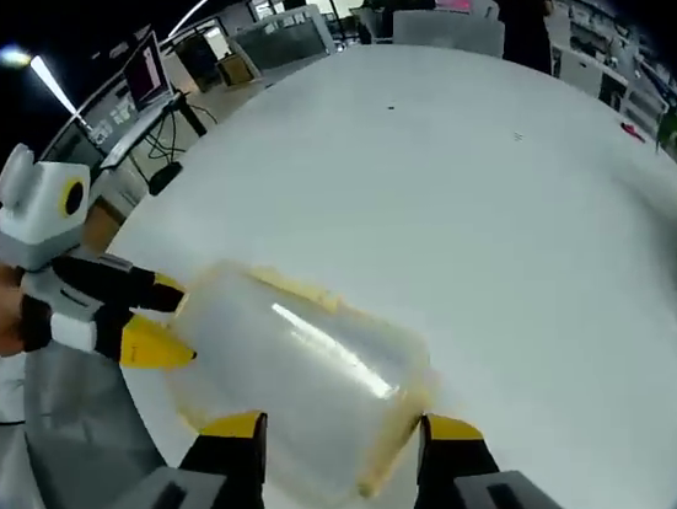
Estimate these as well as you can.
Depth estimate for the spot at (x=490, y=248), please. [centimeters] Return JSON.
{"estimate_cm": 21}
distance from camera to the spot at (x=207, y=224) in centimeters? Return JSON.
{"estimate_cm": 34}
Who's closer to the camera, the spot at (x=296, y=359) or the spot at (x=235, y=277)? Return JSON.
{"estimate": "spot at (x=296, y=359)"}
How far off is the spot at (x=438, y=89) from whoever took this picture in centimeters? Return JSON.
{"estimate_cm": 40}
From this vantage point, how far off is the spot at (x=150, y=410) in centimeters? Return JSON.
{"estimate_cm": 21}
